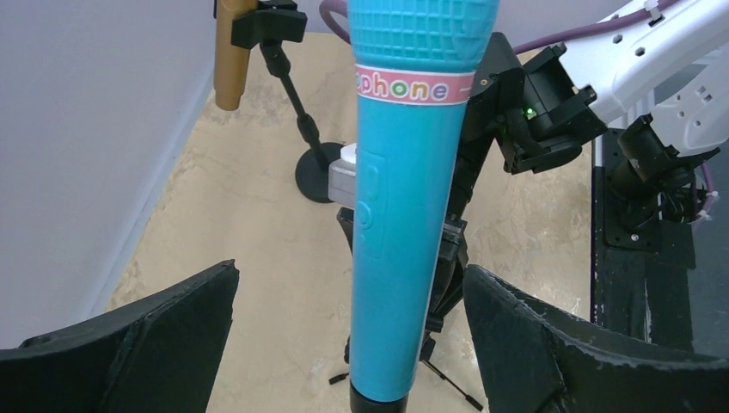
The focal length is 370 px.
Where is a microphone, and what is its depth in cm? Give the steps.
Pixel: (231, 56)
Opposite edges: (215, 54), (248, 55)
Apparent span = sqrt((248 - 215)^2 + (55 - 54)^2) = 33 px
Real span: about 3.1 cm
Depth = focal length * real span / apparent span = 370 * 3.1 / 33 = 34.8 cm
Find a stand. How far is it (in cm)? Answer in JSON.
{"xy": [272, 26], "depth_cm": 34.7}
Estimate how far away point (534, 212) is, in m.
0.555
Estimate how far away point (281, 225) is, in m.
0.594
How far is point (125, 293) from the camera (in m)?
0.579
